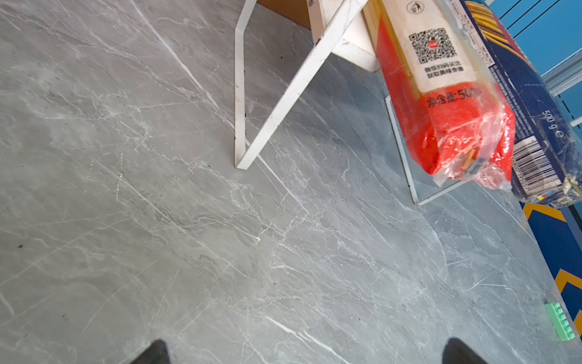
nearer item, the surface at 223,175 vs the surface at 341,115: The surface at 223,175.
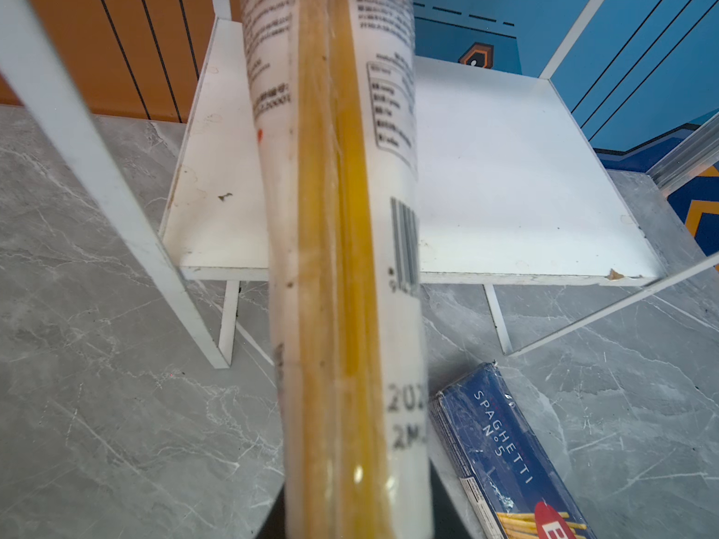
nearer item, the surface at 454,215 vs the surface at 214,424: The surface at 454,215.
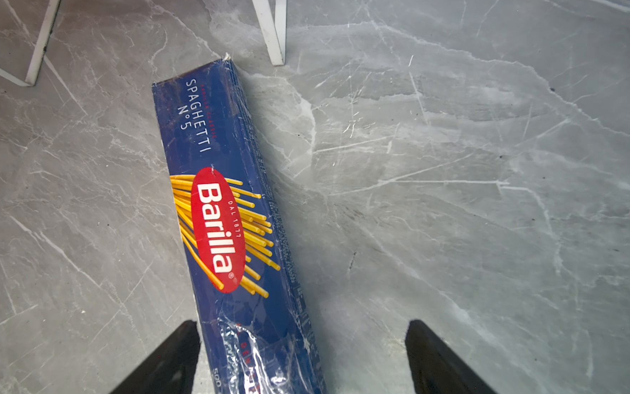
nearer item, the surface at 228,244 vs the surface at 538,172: The surface at 228,244.
